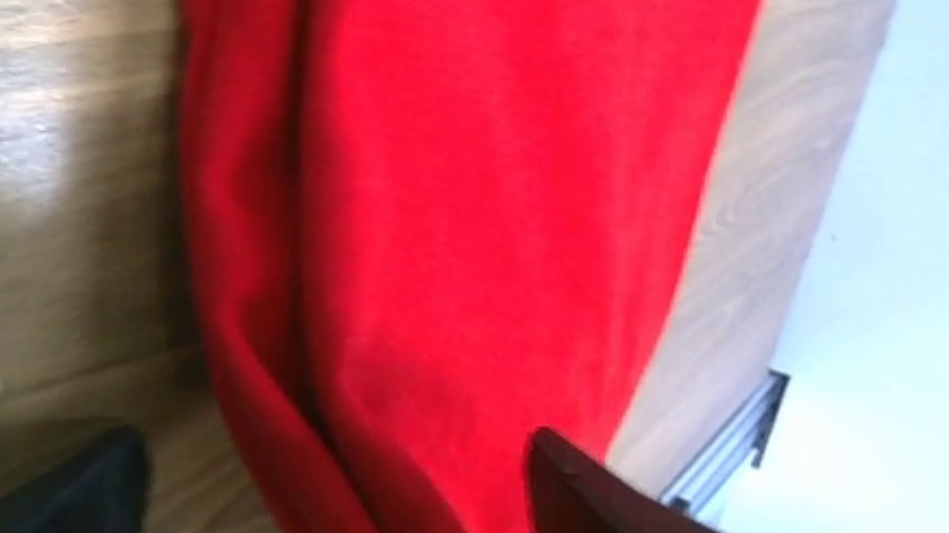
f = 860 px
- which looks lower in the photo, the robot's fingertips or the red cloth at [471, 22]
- The robot's fingertips.
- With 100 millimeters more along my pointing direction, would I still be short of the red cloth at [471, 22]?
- No.
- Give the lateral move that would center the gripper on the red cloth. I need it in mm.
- Right: 24 millimeters.
